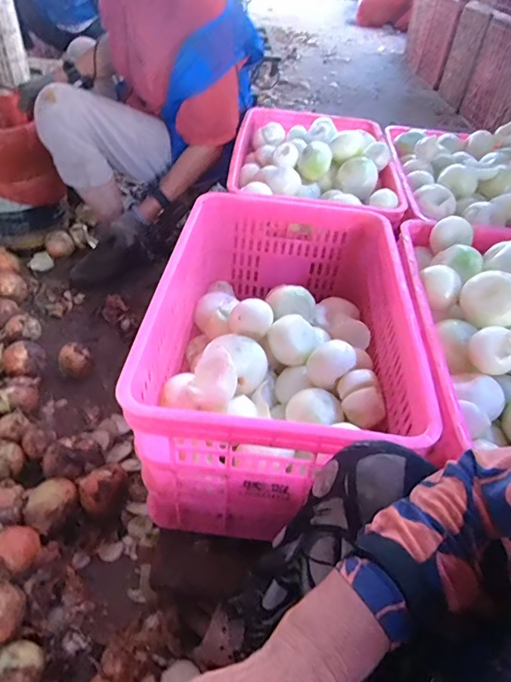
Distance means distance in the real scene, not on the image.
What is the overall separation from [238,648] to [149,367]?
0.406 metres

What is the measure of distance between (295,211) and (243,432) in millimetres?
516

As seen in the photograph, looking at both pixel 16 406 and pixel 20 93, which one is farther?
pixel 20 93

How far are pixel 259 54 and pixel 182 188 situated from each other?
38.7cm

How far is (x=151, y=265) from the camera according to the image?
1.279 meters

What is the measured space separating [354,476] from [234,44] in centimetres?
104.3

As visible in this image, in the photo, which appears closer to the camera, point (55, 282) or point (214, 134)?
point (214, 134)

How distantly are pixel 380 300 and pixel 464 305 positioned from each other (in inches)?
5.77

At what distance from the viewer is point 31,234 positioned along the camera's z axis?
1306 millimetres

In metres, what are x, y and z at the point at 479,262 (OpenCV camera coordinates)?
(0.359, -0.125, 0.700)

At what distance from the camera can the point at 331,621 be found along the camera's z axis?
0.269m

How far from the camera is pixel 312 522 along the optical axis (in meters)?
0.434

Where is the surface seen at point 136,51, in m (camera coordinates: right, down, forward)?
(-0.281, -0.682, 1.031)

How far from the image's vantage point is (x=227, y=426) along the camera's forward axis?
1.518ft

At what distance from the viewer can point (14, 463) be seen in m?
0.787

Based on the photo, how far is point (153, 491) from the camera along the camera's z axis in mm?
595

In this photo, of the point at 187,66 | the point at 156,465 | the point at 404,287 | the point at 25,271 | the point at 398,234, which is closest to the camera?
the point at 156,465

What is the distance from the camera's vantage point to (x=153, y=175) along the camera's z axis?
3.809ft

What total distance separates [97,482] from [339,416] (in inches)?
16.75

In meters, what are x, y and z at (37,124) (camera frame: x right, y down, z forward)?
(-0.490, -0.486, 0.981)

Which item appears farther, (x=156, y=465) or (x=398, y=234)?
(x=398, y=234)

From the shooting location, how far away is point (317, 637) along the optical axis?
0.861 feet

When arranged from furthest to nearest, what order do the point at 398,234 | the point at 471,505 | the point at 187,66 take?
the point at 187,66 → the point at 398,234 → the point at 471,505
